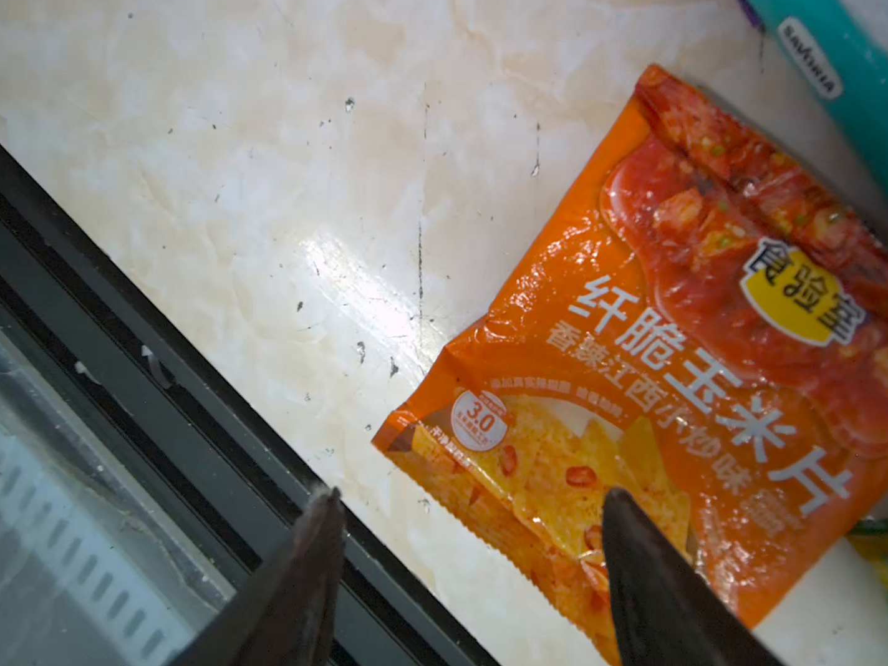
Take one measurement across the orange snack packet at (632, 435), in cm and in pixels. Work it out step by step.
Actual span ≈ 14.0 cm
Endpoints: (514, 563), (844, 206)
Apparent span = √((844 - 514)² + (563 - 206)²) = 486 px
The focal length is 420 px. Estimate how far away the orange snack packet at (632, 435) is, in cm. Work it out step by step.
Distance from the camera = focal length × actual span / apparent span = 420 × 14.0 / 486 = 12.1 cm
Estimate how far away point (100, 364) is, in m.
0.189
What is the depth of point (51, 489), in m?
0.194
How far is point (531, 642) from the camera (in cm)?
15.9
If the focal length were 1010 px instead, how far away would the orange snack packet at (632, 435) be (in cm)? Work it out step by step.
Distance from the camera = focal length × actual span / apparent span = 1010 × 14.0 / 486 = 29.1 cm
